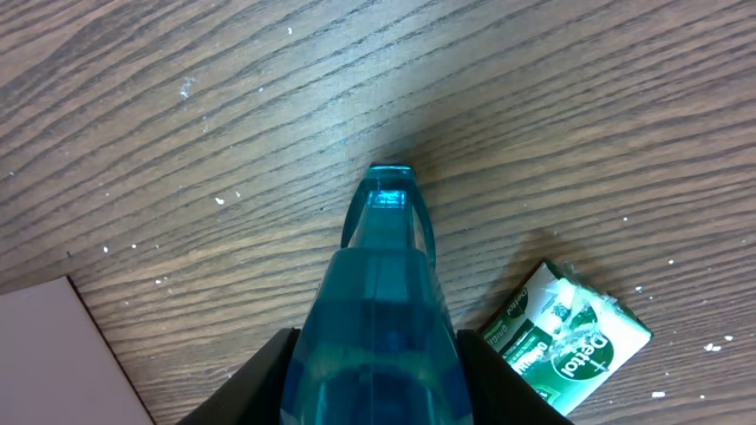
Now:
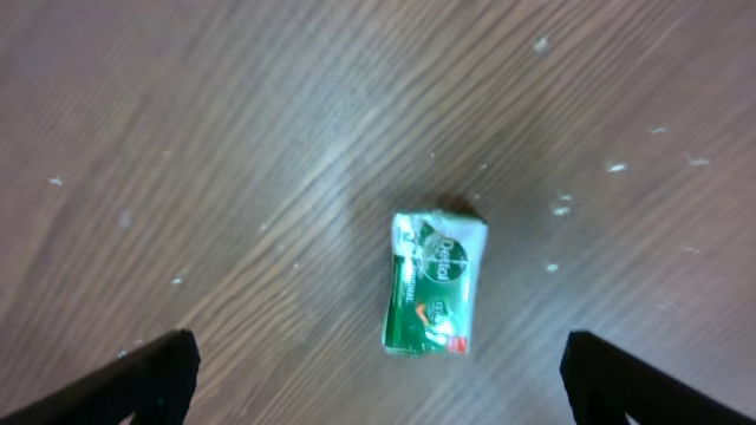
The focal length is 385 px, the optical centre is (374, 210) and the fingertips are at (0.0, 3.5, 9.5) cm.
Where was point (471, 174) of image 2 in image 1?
[653, 261]
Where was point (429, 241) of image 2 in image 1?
[581, 329]
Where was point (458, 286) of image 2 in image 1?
[575, 386]
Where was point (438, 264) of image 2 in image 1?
[574, 357]
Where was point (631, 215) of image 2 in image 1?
out of view
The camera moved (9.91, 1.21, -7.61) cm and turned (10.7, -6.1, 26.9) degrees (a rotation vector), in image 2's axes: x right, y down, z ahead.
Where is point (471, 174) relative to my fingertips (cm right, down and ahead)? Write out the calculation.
Same point in image 1: (653, 261)
Lens distortion: small
With the camera's turn undone = (653, 261) rotated by (-10.7, 6.1, -26.9) degrees = (733, 184)
Disparity in x = 733 − 471 = 262 px
Pixels from centre = 733 − 374 = 359 px
Depth = (focal length × move right − pixels from centre × move ahead) / disparity = (385 × 9.91 − 359 × (-7.61)) / 262 = (3815.35 − (-2731.99)) / 262 = 6547.34 / 262 = 25.0 cm
Right of the camera = (x − centre x) × depth / focal length = (471 − 374) × 25.0 / 385 = 6.3 cm
Down from the camera = (y − centre y) × depth / focal length = (174 − 210) × 25.0 / 385 = -2.3 cm
Offset = (right, down, depth) − fingertips = (6.3, -2.3, 25.0) − (0.0, 3.5, 9.5) = (6.3, -5.8, 15.5) cm
Would the fingertips close on that exact spot? no
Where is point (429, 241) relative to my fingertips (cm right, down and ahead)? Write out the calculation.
Same point in image 1: (581, 329)
Lens distortion: small
With the camera's turn undone = (581, 329) rotated by (-10.7, 6.1, -26.9) degrees = (704, 288)
Disparity in x = 704 − 429 = 275 px
Pixels from centre = 704 − 374 = 330 px
Depth = (focal length × move right − pixels from centre × move ahead) / disparity = (385 × 9.91 − 330 × (-7.61)) / 275 = (3815.35 − (-2511.3)) / 275 = 6326.65 / 275 = 23.0 cm
Right of the camera = (x − centre x) × depth / focal length = (429 − 374) × 23.0 / 385 = 3.3 cm
Down from the camera = (y − centre y) × depth / focal length = (241 − 210) × 23.0 / 385 = 1.9 cm
Offset = (right, down, depth) − fingertips = (3.3, 1.9, 23.0) − (0.0, 3.5, 9.5) = (3.3, -1.6, 13.5) cm
Would the fingertips close on that exact spot? no
